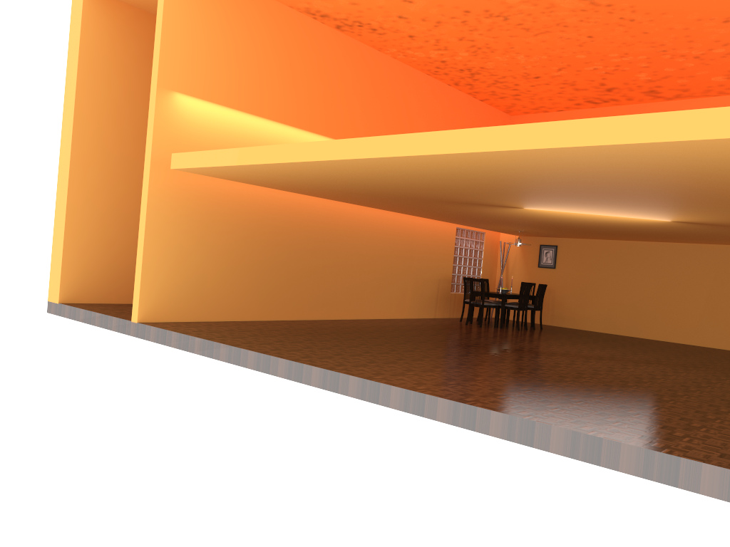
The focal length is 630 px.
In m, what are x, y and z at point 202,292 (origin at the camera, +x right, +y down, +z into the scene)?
(-1.99, 0.23, 7.71)

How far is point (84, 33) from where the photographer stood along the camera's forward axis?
330 inches

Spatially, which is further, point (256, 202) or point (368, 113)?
point (368, 113)

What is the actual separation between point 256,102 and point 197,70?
3.01ft

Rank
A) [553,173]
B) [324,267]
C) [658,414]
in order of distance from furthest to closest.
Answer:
[324,267] → [553,173] → [658,414]

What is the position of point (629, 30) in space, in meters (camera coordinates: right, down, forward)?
(3.42, -3.15, 8.19)

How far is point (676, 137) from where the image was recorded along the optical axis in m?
3.49

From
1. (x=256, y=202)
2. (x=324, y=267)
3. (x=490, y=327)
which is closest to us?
(x=256, y=202)

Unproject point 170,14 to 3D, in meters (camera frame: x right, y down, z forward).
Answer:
(-2.18, -2.91, 7.11)

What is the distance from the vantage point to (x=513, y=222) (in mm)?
9705

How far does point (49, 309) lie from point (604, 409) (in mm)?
7256

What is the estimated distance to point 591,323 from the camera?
11787 mm

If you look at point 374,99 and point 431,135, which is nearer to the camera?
point 431,135

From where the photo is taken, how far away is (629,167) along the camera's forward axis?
14.3ft

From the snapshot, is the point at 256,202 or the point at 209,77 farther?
the point at 256,202

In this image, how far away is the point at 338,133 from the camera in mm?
9275

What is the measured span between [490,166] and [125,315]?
4.95 m

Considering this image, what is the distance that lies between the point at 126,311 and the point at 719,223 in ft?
24.0

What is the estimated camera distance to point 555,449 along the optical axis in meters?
3.86

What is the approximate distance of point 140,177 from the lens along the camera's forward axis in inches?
360

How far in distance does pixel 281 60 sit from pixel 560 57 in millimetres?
4150

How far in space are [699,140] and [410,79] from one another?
7.54m

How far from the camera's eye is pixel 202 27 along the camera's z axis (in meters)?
7.42
